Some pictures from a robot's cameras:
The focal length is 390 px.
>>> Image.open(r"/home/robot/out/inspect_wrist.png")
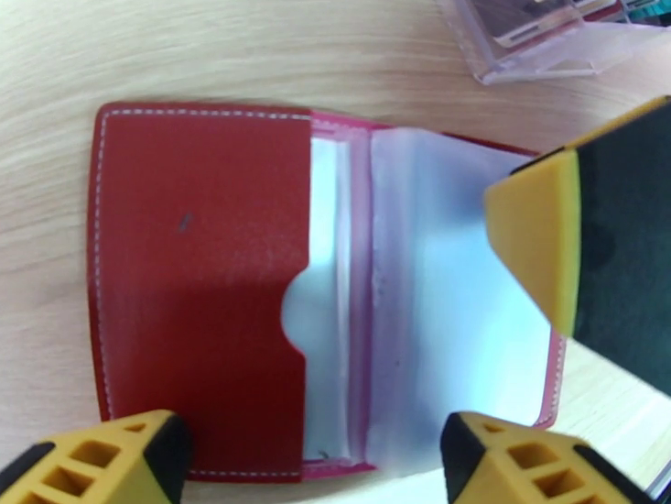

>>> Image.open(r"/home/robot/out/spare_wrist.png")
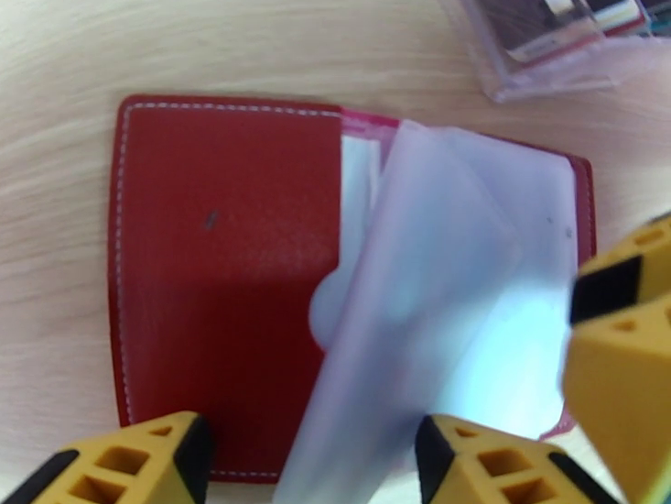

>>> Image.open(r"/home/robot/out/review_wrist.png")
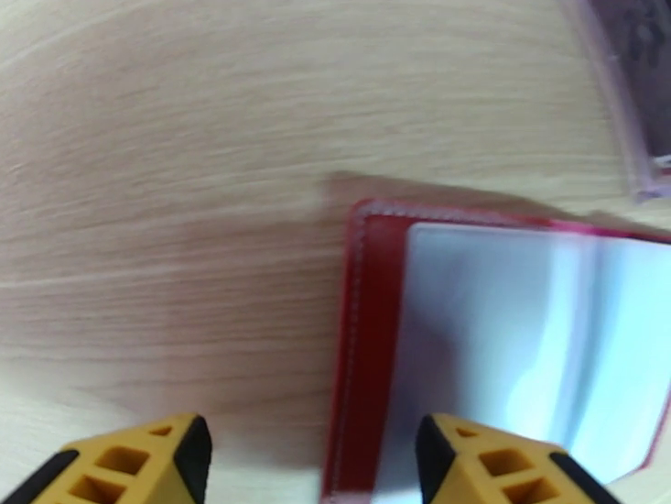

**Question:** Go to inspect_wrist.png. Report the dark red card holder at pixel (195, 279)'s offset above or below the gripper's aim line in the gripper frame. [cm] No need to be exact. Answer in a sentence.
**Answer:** It's 3cm up.

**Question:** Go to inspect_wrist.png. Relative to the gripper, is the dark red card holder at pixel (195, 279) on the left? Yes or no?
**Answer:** Yes.

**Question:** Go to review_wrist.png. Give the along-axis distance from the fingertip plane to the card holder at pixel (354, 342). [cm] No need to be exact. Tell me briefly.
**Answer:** 2cm in the pointing direction.

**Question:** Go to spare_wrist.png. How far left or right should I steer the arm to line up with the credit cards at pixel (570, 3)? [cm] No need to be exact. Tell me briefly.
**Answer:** 8cm right.

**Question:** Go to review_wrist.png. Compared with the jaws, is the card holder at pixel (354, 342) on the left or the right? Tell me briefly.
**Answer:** right

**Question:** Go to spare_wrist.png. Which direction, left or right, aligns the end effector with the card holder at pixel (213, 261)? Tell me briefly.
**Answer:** Left.

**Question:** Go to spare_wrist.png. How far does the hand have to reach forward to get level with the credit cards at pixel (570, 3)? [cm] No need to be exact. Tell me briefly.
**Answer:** 4cm in the pointing direction.

